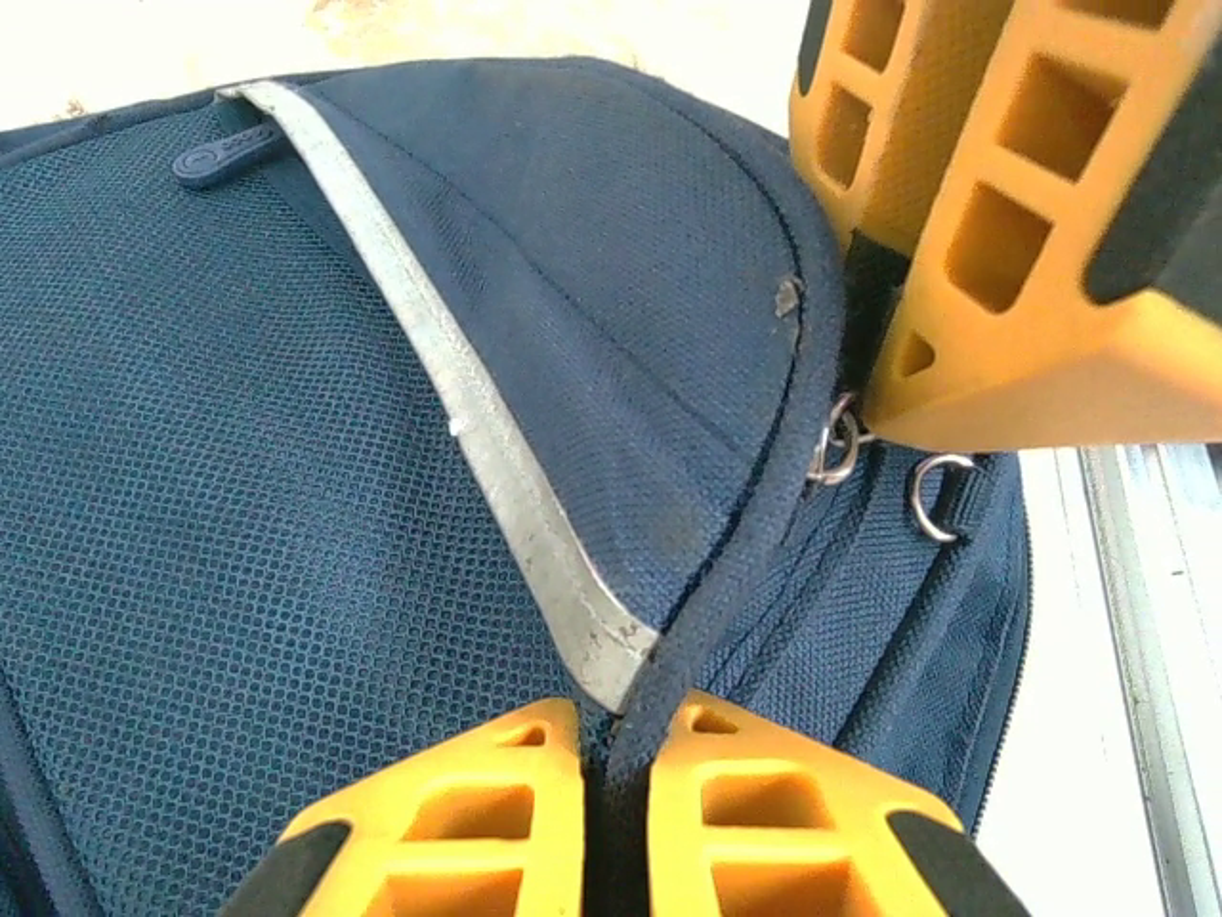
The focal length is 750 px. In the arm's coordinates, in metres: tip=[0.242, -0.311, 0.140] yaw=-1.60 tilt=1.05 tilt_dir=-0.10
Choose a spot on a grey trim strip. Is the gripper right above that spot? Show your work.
Grey trim strip: at (499, 478)
Going straight down, the gripper lands at: (609, 725)
Error right in the image ≈ -0.016 m
Error up in the image ≈ 0.029 m
Image right, in the arm's axes = (cos(yaw), sin(yaw)) = (cos(-1.60), sin(-1.60)) = (-0.029, -1.000)
Image up, in the arm's axes = (-sin(yaw), cos(yaw)) = (1.000, -0.029)
Move = error right * image right + error up * image up = -0.016 * (-0.029, -1.000) + 0.029 * (1.000, -0.029) = (0.029, 0.015) m
New position = tip + move = (0.242, -0.311) + (0.029, 0.015) = (0.271, -0.296) m
Distance to move = sqrt(0.029^2 + 0.015^2) = 0.033 m
Lined up (within 0.02 m)? 0.033 >= 0.02, so no
